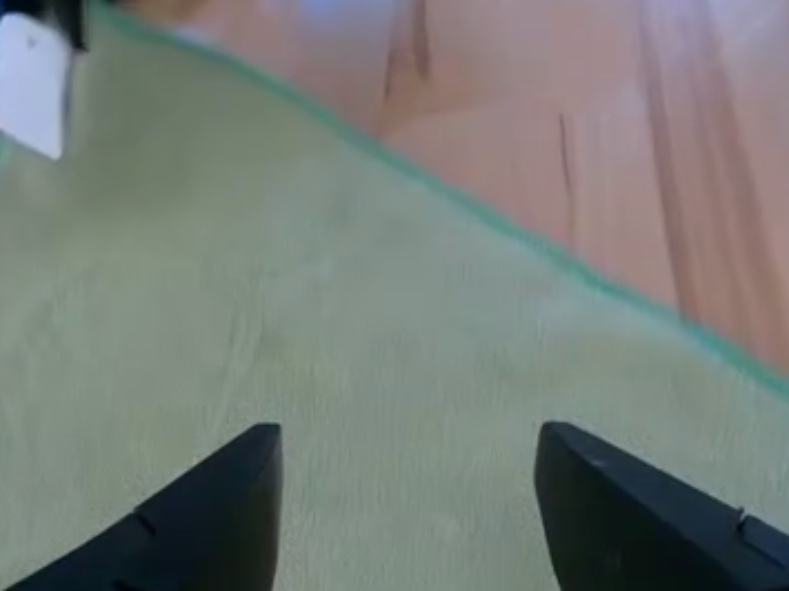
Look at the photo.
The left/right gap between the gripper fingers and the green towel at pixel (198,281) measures 7cm to the left.
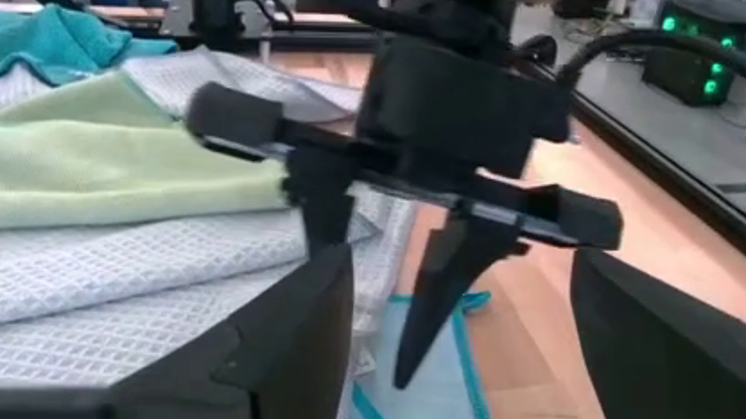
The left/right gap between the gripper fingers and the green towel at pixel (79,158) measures 24cm to the left.
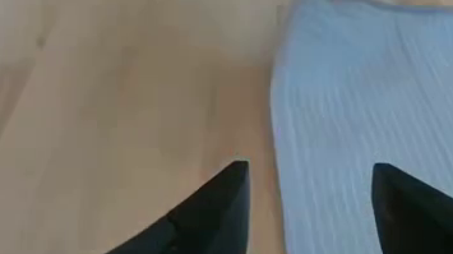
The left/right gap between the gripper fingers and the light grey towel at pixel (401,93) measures 7cm to the right.
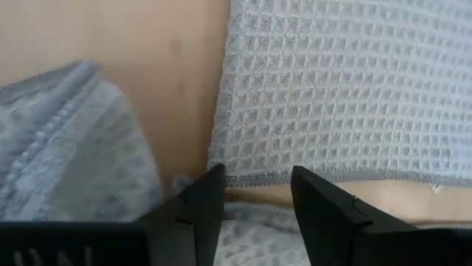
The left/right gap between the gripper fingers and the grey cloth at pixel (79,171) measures 7cm to the left.
